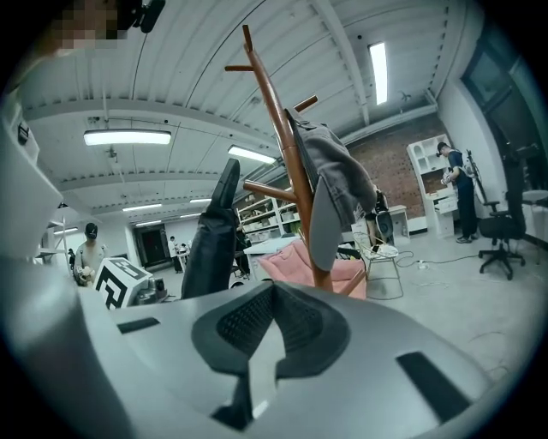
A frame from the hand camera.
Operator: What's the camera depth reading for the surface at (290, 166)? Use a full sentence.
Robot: The camera is separated from the surface at (290, 166) by 20.7 cm.
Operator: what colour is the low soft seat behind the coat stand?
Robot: it's pink.
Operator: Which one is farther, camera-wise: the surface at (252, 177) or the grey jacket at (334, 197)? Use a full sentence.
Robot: Of the surface at (252, 177) and the grey jacket at (334, 197), the one farther from the camera is the surface at (252, 177).
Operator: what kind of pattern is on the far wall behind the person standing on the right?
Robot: reddish-brown brickwork
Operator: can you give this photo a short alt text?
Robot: a fisheye view of a workshop-like room with a wooden coat stand in the middle and a few people in the background.
